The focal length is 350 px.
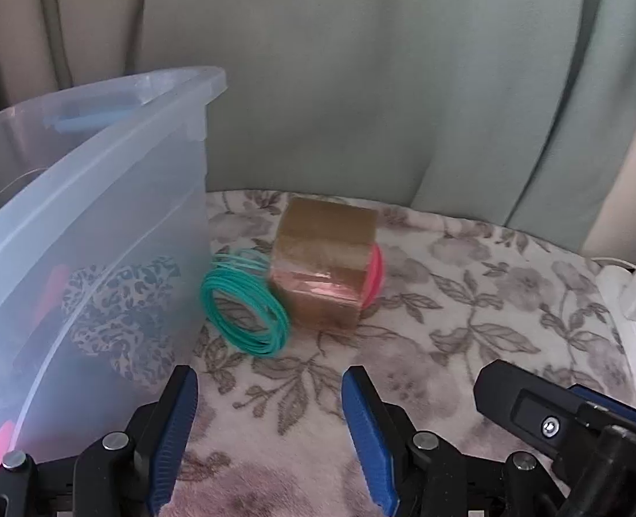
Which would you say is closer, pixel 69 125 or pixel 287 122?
pixel 69 125

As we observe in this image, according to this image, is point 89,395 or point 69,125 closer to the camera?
point 89,395

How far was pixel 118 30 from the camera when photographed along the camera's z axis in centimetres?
23.8

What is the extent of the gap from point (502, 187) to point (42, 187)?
1.129ft

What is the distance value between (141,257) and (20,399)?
0.08 metres

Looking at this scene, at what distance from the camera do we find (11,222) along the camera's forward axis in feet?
0.17

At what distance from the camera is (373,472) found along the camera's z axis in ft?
0.25

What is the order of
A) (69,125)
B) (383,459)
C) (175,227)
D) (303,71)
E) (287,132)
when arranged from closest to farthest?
1. (383,459)
2. (175,227)
3. (69,125)
4. (303,71)
5. (287,132)

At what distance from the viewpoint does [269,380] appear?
20.6 cm

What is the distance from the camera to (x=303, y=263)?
191 mm

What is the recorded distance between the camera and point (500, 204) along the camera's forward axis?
31.7 cm

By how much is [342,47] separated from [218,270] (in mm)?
199

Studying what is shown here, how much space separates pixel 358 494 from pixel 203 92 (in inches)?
8.27

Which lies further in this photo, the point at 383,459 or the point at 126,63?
the point at 126,63

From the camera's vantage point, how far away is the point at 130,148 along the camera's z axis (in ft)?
0.29

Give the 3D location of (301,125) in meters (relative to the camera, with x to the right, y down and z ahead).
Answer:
(-0.012, -0.119, 0.301)

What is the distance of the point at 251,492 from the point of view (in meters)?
0.15

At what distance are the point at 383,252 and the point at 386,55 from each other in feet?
0.56

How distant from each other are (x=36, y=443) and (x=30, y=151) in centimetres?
23.4

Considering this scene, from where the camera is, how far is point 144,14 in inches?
9.05

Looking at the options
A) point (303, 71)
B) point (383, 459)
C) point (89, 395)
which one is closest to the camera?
point (383, 459)

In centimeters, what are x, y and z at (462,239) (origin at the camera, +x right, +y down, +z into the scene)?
(14.6, -2.0, 33.4)

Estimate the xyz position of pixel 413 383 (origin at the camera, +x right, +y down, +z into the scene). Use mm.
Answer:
(63, 78, 210)
